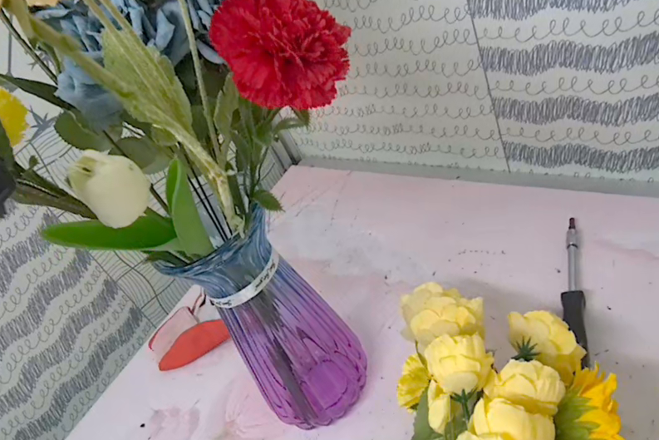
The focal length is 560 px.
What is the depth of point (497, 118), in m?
0.630
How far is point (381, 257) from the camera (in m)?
0.656
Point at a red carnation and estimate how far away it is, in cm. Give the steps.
Position in the image: (278, 37)
Opposite edges: (214, 15), (340, 81)
Size in the image = √((340 − 214)² + (81 − 15)²) = 142 px
Real size ≈ 7.0 cm
Depth = focal length × real size / size in the image = 560 × 7.0 / 142 = 27.6 cm
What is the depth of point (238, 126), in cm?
36.2
